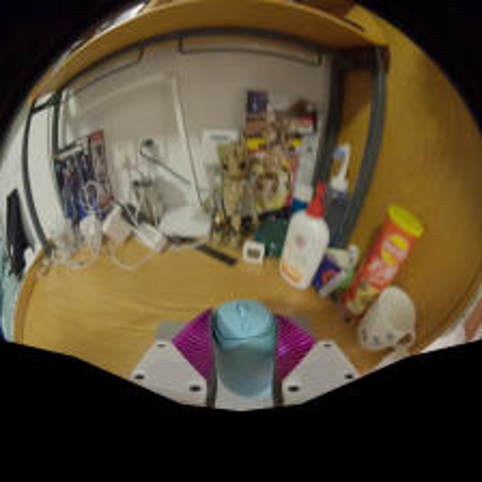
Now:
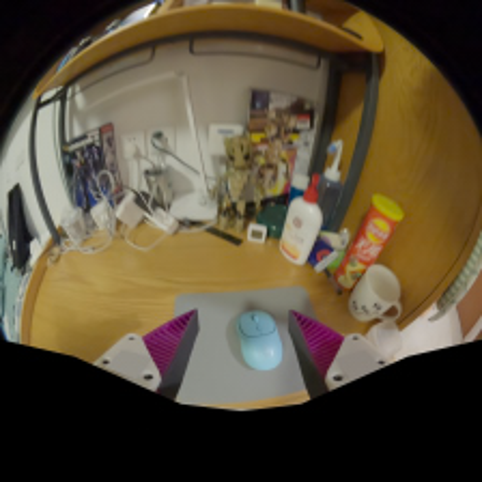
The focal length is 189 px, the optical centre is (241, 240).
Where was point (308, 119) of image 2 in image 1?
[311, 122]
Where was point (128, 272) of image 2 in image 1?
[111, 292]
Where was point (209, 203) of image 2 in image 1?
[202, 217]
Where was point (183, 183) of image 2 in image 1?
[176, 196]
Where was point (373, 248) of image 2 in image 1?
[388, 270]
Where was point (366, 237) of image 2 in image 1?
[381, 257]
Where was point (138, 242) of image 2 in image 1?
[125, 259]
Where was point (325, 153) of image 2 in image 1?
[331, 160]
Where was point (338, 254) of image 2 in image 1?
[347, 275]
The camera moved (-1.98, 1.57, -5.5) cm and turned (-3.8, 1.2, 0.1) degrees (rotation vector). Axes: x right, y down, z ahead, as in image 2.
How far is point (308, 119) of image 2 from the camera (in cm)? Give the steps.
Same point in image 1: (311, 122)
Lens distortion: too large to triangulate
Depth ≈ 40.4 cm
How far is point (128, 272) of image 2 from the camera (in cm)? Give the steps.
Same point in image 1: (111, 292)
Lens distortion: too large to triangulate
Depth ≈ 36.7 cm
